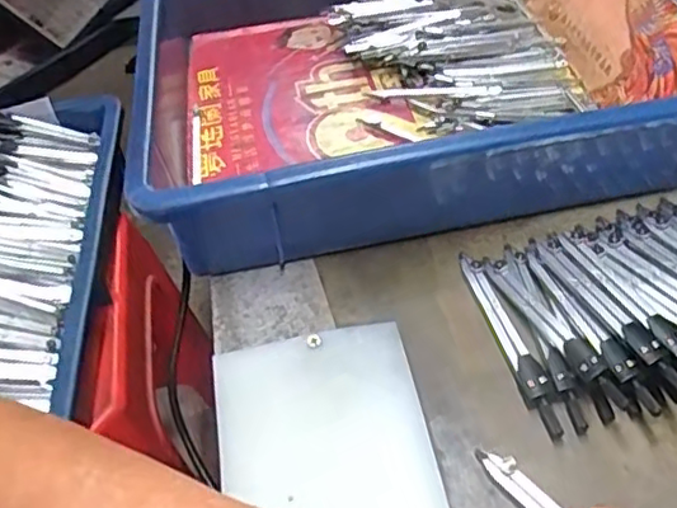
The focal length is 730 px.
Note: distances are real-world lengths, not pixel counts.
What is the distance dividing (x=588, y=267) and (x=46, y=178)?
19.13 inches

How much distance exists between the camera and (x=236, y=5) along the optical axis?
0.596m

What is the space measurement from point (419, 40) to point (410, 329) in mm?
228

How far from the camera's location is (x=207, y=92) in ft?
1.738

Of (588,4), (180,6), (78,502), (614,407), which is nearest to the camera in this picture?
(78,502)

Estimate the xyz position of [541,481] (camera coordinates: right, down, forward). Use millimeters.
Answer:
(90, 100, 323)

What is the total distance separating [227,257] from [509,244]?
157mm

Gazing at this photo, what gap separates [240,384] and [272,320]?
0.138 ft

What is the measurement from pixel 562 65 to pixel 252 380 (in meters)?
0.311

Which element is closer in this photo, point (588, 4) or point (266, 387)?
point (266, 387)

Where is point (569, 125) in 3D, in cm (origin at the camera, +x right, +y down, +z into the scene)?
(11.9, -6.6, 36.2)

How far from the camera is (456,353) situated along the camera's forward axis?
36.7 centimetres

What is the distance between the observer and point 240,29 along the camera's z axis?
0.571 m

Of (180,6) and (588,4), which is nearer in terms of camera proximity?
(588,4)

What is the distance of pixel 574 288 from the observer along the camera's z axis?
1.197 feet

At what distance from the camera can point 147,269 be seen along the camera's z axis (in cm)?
73.7

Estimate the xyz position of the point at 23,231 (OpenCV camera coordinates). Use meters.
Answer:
(-0.248, -0.019, 0.600)

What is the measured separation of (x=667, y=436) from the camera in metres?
0.327

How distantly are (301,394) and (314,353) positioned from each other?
2.1cm

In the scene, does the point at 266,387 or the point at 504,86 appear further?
the point at 504,86

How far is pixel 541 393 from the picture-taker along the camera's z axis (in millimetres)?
340

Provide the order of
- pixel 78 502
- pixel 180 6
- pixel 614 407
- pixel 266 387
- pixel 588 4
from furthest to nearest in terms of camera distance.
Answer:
pixel 180 6, pixel 588 4, pixel 266 387, pixel 614 407, pixel 78 502

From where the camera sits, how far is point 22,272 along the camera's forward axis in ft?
1.885
